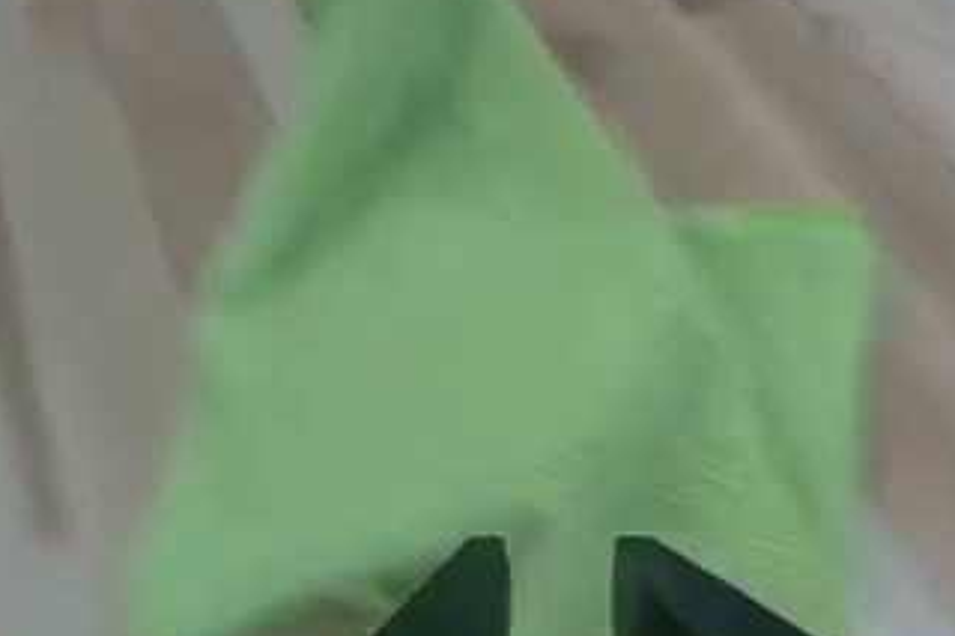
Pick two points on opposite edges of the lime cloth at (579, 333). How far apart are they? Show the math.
Physical span ≈ 17.0 cm
Edge pixels: (212, 260), (862, 390)
Apparent span = √((862 - 212)² + (390 - 260)²) = 663 px
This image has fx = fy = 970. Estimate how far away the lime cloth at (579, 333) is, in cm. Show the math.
Distance = focal length × physical span / apparent span = 970 × 17.0 / 663 = 24.9 cm
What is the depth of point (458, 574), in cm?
9.2
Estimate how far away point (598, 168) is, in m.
0.261
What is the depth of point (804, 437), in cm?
22.2
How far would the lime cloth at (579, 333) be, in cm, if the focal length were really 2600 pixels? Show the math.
Distance = focal length × physical span / apparent span = 2600 × 17.0 / 663 = 66.7 cm
